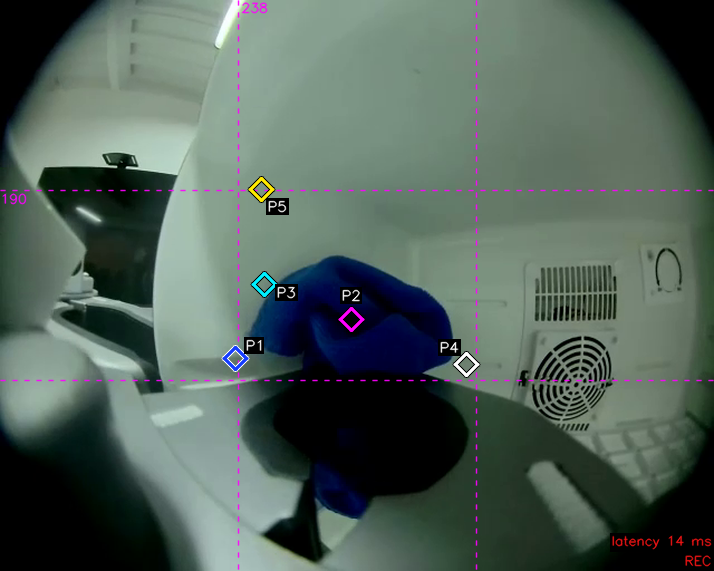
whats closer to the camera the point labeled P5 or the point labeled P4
The point labeled P5
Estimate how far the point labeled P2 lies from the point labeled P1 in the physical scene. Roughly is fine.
6 cm
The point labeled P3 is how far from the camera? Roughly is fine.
8 cm
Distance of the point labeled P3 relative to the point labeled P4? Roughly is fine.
18 cm
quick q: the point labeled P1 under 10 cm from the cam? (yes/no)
Yes
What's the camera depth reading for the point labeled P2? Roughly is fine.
9 cm
